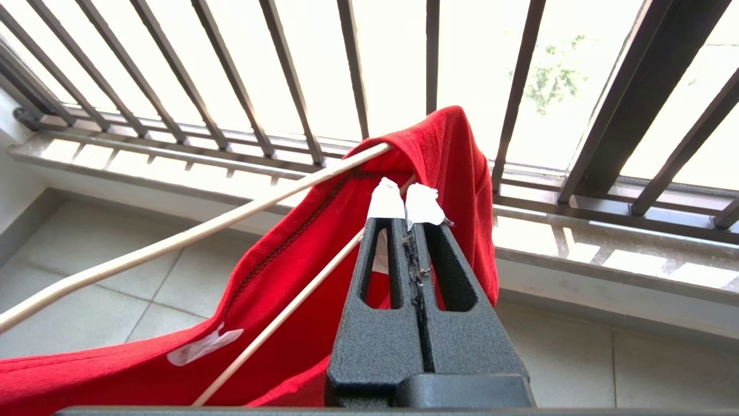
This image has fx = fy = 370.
Along the viewing direction, how far away is the point at x=152, y=167? Use cm. Answer: 100.6
which of the point at x=495, y=54 and the point at x=241, y=88 does the camera see from farther away Answer: point at x=241, y=88
Need to know if the point at x=399, y=91 is further from the camera than the point at x=511, y=58. Return a boolean. Answer: true
How far off is the point at x=495, y=54 from the point at x=152, y=167? Use cm. Answer: 90.3
Checking: how far is the point at x=696, y=210 from the point at x=418, y=49? Use cm. Answer: 56.6
